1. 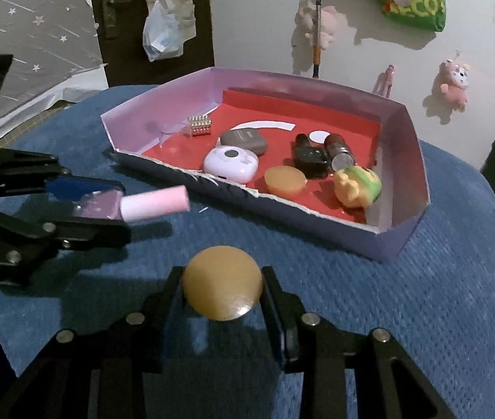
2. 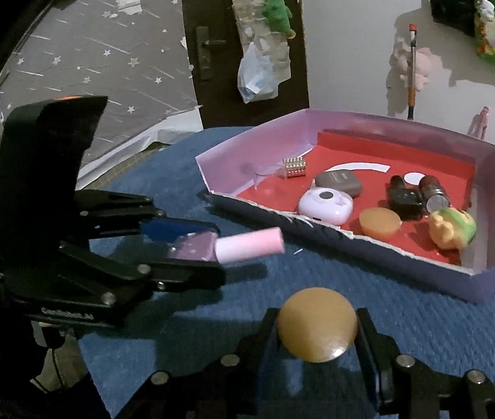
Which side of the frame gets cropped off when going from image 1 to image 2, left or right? right
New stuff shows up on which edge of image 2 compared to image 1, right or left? left
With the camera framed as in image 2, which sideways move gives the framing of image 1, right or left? right
